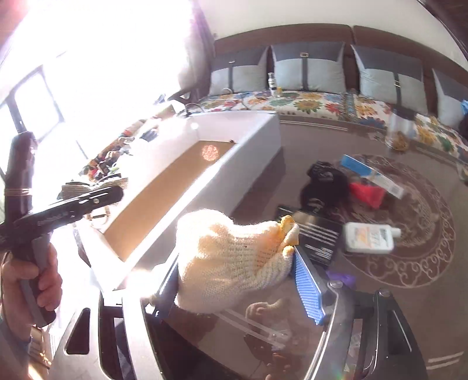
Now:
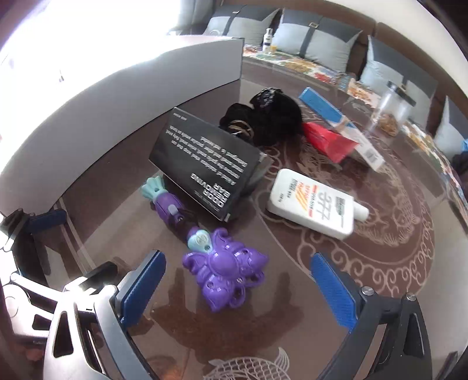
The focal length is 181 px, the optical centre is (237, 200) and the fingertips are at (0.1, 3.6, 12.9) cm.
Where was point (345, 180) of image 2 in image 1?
[381, 212]
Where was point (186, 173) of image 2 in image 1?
[302, 245]
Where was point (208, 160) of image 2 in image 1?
[314, 235]
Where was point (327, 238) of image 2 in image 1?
[381, 256]
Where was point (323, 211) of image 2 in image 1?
[375, 241]
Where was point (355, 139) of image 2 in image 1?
[383, 183]
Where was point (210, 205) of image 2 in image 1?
[322, 259]
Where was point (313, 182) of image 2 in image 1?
[365, 225]
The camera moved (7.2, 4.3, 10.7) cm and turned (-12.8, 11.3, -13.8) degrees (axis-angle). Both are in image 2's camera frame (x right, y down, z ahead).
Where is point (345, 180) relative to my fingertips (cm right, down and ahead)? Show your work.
Same point in image 1: (381, 212)
Lens distortion: too large to triangulate
Depth by eye ≈ 19.5 cm
Right of the camera ≈ 13.5 cm
Down from the camera ≈ -2.6 cm
Offset = (right, down, depth) - fingertips = (13.5, -2.6, 19.5) - (0.1, 3.6, 12.9) = (13.4, -6.2, 6.6) cm
Would closing now pinch that exact spot? no
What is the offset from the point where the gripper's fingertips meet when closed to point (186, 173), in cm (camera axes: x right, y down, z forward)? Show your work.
Same point in image 1: (302, 245)
Lens distortion: too large to triangulate
Depth by eye ≈ 14.1 cm
Right of the camera ≈ -4.1 cm
Down from the camera ≈ -2.2 cm
Offset = (right, down, depth) - fingertips = (-4.1, -2.2, 14.1) - (0.1, 3.6, 12.9) = (-4.2, -5.8, 1.2) cm
Would closing now pinch that exact spot? no
